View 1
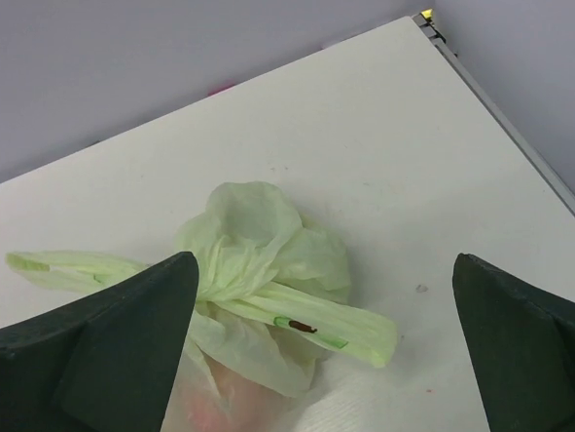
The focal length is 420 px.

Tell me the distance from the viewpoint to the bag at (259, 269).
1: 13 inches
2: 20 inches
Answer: 1
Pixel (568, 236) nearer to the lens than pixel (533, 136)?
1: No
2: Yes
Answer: 2
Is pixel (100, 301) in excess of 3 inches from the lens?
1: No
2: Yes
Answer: 2
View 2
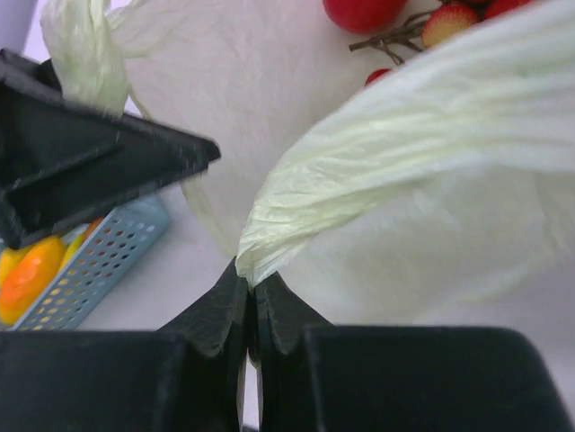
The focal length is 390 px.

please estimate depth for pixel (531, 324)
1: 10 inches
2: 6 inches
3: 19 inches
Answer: 1
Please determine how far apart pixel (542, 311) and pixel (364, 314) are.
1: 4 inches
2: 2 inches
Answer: 1
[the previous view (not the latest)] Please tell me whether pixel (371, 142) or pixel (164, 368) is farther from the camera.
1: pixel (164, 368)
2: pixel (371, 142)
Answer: 2
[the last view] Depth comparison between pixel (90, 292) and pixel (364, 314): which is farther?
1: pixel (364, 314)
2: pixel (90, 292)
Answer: 2
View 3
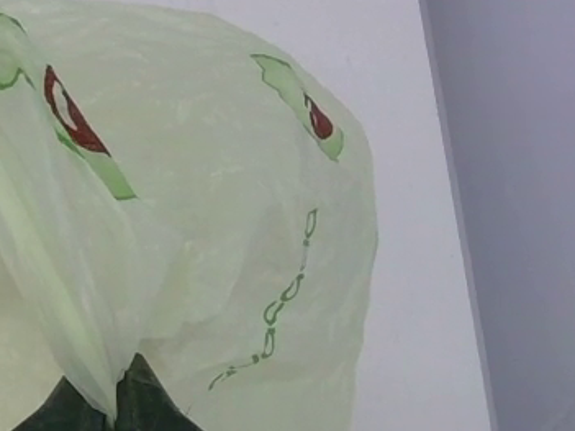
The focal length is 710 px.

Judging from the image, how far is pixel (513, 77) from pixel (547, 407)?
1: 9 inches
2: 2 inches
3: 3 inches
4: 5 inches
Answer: 1
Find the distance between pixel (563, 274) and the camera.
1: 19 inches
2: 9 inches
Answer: 1
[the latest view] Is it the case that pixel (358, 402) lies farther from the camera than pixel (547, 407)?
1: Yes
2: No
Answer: 2
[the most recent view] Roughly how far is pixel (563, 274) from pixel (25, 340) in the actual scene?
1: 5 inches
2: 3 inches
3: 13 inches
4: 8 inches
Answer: 3
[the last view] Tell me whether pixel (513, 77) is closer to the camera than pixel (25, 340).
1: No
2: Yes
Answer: 1
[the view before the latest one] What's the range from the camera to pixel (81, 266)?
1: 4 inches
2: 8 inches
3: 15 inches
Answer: 3
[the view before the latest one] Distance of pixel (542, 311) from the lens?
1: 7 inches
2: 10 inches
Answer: 2
